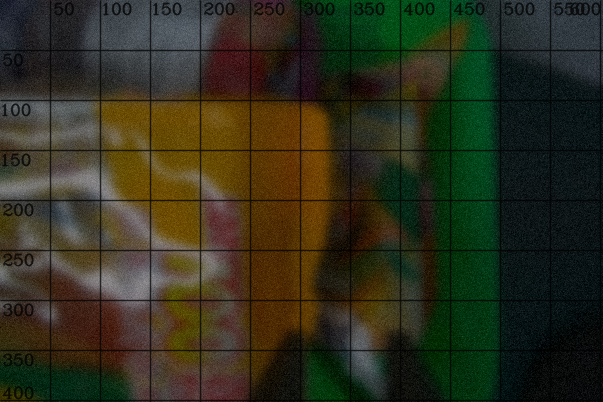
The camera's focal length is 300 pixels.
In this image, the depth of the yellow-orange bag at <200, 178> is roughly 4 inches.
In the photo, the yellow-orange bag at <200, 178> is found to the left of the gripper.
